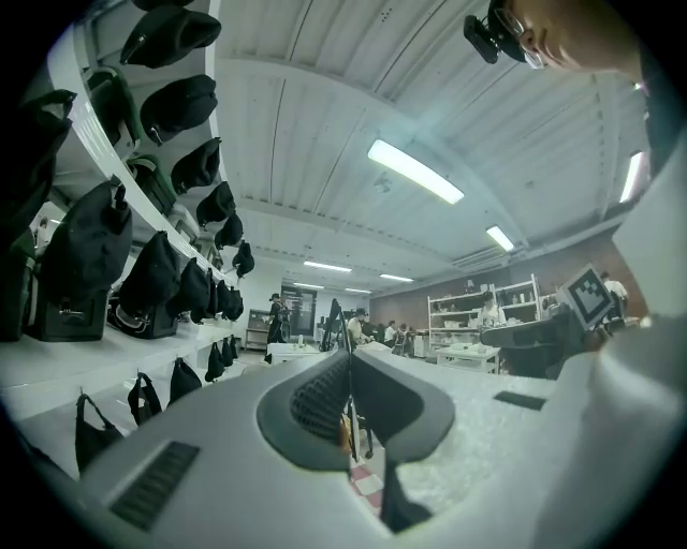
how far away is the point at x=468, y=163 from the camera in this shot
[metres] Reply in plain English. Judging by eye, the point at x=468, y=163 is 1.32 meters from the camera.
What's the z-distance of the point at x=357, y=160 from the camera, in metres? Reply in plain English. Seen from the camera, the point at x=357, y=160 lies at a depth of 1.58 meters.
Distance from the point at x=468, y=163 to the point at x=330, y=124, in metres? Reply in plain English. Going straight from the point at x=330, y=124 to the point at x=468, y=163 covers 1.51 meters.
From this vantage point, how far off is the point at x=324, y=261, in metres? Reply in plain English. The distance between the lens and the point at x=324, y=261 is 4.57 meters.
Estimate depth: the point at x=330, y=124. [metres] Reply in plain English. The point at x=330, y=124 appears at a camera distance of 1.20 meters.
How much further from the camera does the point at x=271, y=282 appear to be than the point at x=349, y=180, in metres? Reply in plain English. Taking the point at x=349, y=180 as the reference, the point at x=271, y=282 is farther away by 2.53 meters.
